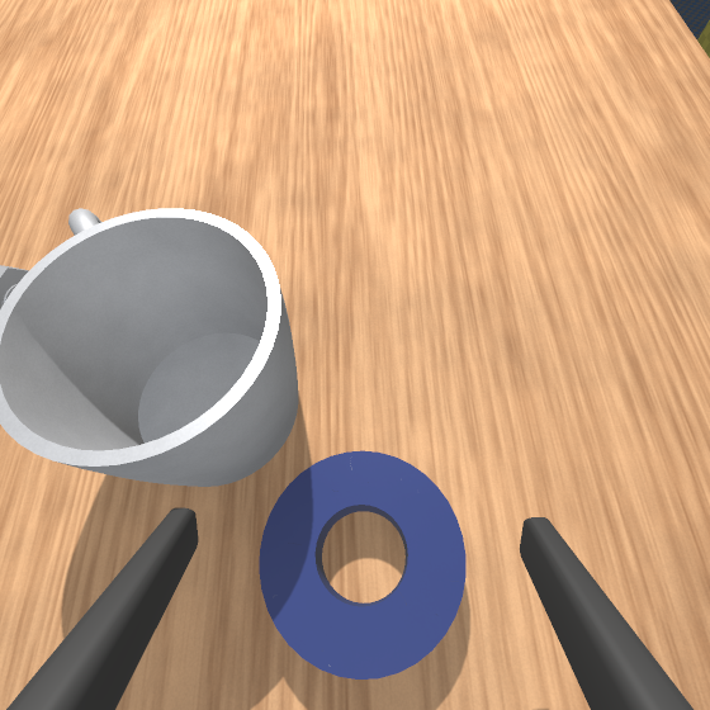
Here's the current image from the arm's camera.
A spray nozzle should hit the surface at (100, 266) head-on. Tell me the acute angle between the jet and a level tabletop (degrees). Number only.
4
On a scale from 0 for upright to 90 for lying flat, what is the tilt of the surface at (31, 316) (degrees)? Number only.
2
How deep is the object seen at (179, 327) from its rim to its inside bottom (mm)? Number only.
68
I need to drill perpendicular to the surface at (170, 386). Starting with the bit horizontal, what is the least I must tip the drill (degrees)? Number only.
90
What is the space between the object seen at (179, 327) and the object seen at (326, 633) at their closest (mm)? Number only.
15
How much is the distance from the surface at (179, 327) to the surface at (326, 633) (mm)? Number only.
136
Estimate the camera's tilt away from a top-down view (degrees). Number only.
27
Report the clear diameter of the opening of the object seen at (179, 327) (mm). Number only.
81
